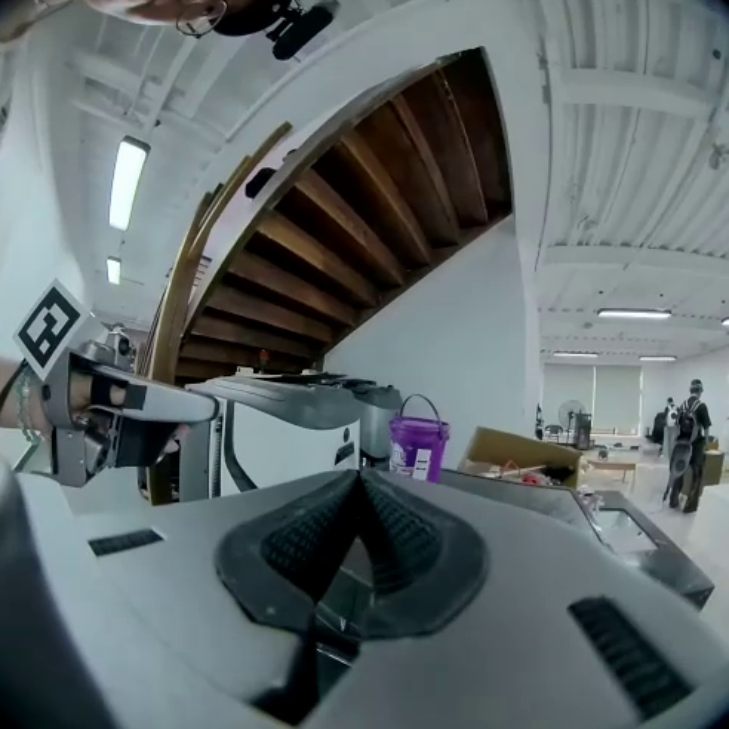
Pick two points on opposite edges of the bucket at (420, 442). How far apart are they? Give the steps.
True size ≈ 15.2 cm
Edges: (389, 431), (446, 443)
Size in the image = √((446 - 389)² + (443 - 431)²) = 58 px
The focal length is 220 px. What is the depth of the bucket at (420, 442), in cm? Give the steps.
Distance = focal length × true size / size in the image = 220 × 15.2 / 58 = 57.7 cm
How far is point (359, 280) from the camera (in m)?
1.618
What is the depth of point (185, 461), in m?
0.698
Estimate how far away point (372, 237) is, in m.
1.317
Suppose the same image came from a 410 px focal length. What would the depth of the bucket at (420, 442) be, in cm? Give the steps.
Distance = focal length × true size / size in the image = 410 × 15.2 / 58 = 107.4 cm
